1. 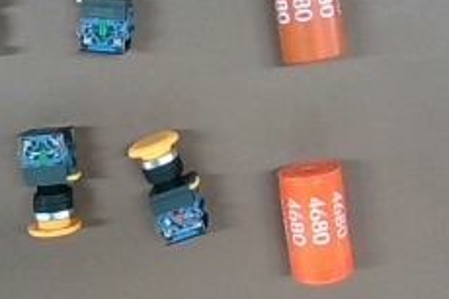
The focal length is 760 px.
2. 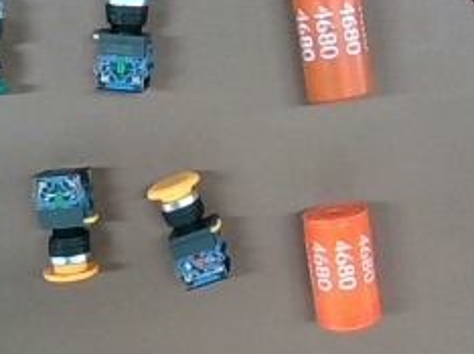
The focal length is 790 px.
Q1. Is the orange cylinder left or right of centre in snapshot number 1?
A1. right

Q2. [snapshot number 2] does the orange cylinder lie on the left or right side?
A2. right

